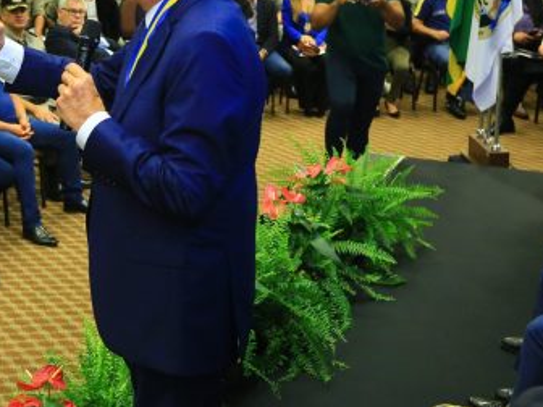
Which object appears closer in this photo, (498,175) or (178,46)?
(178,46)

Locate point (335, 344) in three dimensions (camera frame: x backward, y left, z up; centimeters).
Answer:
(-364, -21, -49)

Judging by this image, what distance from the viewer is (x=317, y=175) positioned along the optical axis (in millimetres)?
4446

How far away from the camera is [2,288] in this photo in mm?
4774

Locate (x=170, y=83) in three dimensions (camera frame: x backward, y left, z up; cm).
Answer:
(-174, 17, 21)

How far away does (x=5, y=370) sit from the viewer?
3994 millimetres

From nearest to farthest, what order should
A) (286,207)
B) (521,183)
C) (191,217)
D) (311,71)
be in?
(191,217), (286,207), (521,183), (311,71)

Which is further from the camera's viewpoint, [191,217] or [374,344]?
[374,344]

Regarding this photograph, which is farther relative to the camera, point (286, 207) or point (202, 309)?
point (286, 207)

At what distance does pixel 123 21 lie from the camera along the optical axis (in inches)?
264

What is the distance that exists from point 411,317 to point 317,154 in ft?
3.90

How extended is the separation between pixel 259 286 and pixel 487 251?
4.75 feet

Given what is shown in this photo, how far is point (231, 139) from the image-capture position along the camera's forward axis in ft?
5.71

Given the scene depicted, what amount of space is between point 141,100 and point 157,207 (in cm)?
22

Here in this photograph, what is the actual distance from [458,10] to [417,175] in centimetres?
118

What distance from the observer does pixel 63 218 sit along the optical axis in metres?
5.77

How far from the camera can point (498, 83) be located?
607 centimetres

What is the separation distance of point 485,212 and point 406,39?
358 centimetres

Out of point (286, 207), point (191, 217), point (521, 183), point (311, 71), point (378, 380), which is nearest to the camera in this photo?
point (191, 217)

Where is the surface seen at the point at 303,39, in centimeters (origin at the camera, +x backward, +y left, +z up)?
(-784, -24, 127)

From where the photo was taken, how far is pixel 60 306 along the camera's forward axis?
4615 millimetres

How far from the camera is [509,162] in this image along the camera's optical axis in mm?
6690

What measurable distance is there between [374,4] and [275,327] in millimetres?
2383
